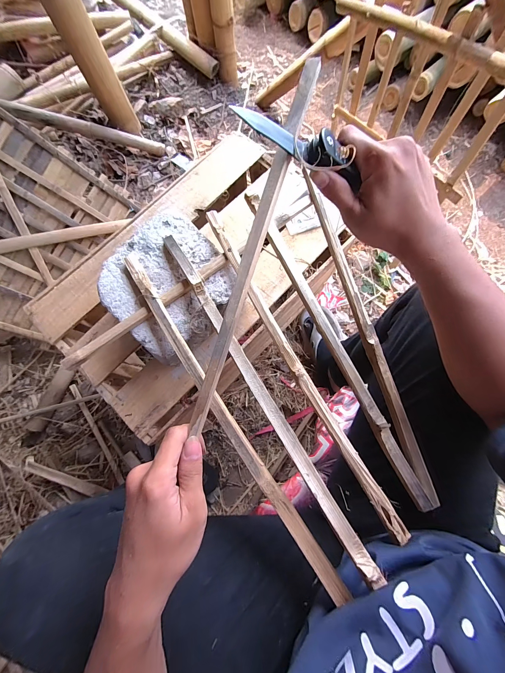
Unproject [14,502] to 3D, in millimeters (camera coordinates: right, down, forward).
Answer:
(-640, 447, 702)

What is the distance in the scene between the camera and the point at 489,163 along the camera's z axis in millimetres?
998

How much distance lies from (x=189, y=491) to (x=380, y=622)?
218 millimetres

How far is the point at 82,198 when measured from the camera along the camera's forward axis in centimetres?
74.6

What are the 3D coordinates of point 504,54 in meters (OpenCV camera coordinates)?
(0.439, -0.491, 0.454)

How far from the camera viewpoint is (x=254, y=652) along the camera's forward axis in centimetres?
30.2

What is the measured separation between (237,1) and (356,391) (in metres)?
1.893

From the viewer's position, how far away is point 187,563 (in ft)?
0.702

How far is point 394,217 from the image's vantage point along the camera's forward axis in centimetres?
24.3

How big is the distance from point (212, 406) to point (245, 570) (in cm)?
21.7

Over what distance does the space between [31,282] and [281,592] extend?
91.5cm

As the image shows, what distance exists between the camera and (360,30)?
62.0 cm

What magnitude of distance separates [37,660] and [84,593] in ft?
0.165

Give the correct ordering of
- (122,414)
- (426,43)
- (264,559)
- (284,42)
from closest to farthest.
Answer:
1. (264,559)
2. (122,414)
3. (426,43)
4. (284,42)

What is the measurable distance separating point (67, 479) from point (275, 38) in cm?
200.4

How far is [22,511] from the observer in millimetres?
692

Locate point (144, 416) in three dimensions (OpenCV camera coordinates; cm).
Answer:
(-18.7, 13.9, 45.4)

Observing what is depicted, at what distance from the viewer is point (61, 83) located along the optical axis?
2.990 ft

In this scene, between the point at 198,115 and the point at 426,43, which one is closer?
the point at 426,43

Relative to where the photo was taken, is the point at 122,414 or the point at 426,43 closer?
the point at 122,414

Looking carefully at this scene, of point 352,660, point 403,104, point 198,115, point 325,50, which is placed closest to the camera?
point 352,660

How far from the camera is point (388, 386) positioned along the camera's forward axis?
36.3 centimetres

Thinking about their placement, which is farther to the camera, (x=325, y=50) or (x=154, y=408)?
(x=325, y=50)
